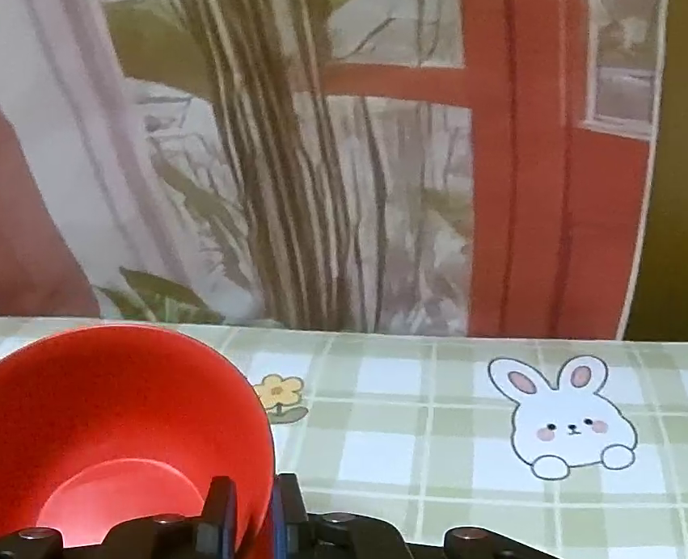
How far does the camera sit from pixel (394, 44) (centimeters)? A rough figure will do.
30 centimeters

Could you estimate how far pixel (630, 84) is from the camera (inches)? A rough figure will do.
11 inches

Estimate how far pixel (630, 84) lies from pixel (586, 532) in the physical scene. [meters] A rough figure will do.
0.23 meters

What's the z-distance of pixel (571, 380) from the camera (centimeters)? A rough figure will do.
33 centimeters

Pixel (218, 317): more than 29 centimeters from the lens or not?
yes

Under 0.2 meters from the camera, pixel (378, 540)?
yes

